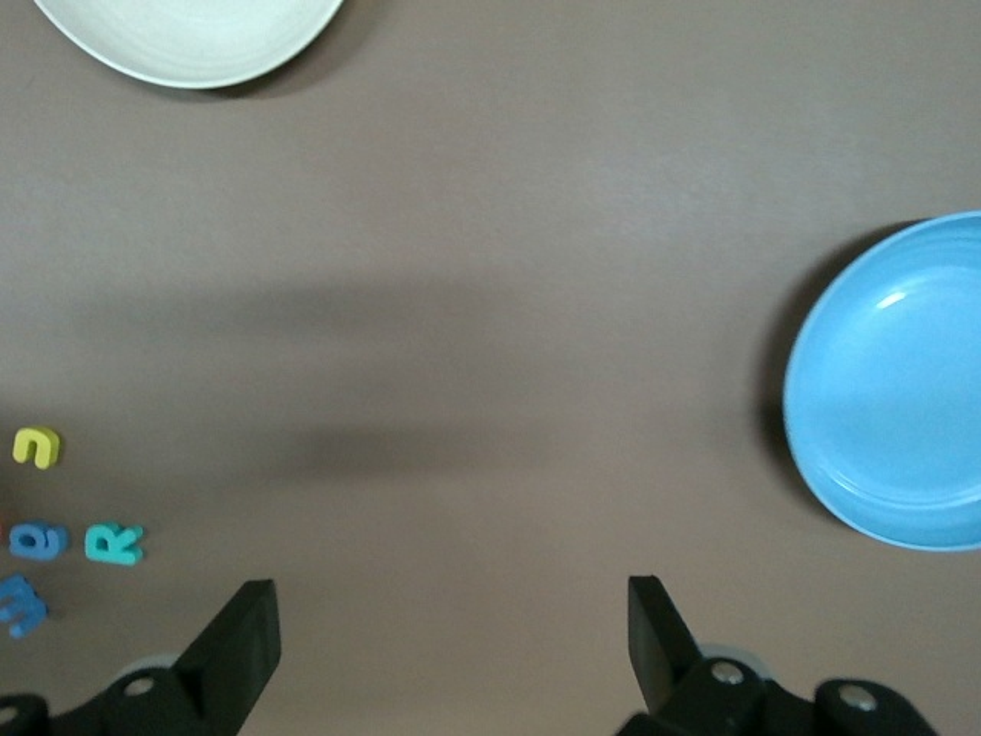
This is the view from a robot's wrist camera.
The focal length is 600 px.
[request] To point the jaws dead-on at the light blue plate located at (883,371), how much should they move horizontally and vertically in the end effector's frame?
[A] left by 0.24 metres; up by 0.04 metres
[B] right by 0.24 metres; up by 0.04 metres
[C] right by 0.24 metres; down by 0.04 metres
[D] left by 0.24 metres; down by 0.04 metres
[reply] B
[request] Along the approach axis only, how far from the fingertips to the light blue plate?
[A] 0.36 metres
[B] 0.19 metres
[C] 0.10 metres
[D] 0.05 metres
[reply] B
